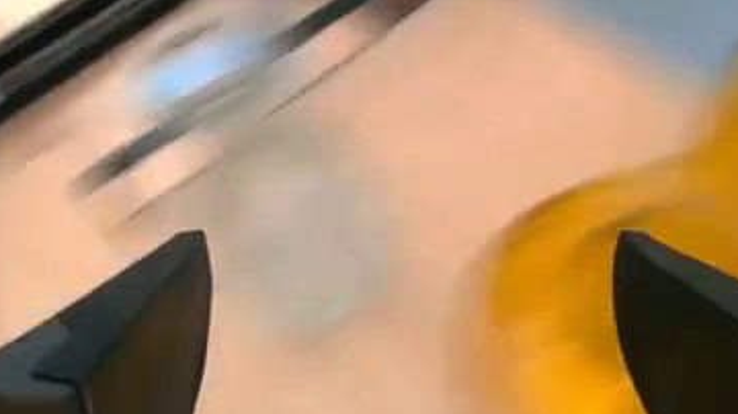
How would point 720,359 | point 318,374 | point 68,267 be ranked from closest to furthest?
point 720,359 < point 318,374 < point 68,267

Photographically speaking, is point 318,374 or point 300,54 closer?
point 318,374

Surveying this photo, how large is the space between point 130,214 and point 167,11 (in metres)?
0.206

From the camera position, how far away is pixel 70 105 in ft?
1.739

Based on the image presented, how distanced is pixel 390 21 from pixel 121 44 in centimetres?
23.7

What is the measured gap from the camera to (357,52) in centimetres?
49.3

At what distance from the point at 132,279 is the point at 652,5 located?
65.69 inches

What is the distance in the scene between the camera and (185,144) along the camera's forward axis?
18.99 inches

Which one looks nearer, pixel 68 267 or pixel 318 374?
pixel 318 374

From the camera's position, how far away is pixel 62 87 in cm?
54.5

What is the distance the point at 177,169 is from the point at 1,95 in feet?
0.617

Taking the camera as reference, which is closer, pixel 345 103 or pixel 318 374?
pixel 318 374

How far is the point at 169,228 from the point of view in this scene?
0.445 meters

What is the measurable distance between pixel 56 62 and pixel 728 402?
57.1 centimetres

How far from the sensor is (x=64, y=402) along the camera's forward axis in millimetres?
62

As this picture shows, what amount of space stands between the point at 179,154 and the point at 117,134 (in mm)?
63

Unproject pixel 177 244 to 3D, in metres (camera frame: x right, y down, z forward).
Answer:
(-0.029, 0.006, 0.099)

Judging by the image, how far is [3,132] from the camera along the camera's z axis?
20.89 inches

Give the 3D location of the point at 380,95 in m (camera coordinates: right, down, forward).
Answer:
(0.008, -0.080, 0.468)

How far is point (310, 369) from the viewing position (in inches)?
14.76

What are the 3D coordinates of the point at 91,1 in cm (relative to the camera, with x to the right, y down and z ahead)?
(-24.5, -18.2, 56.7)

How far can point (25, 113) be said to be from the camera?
0.538 metres

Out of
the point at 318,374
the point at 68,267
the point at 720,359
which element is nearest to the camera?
the point at 720,359
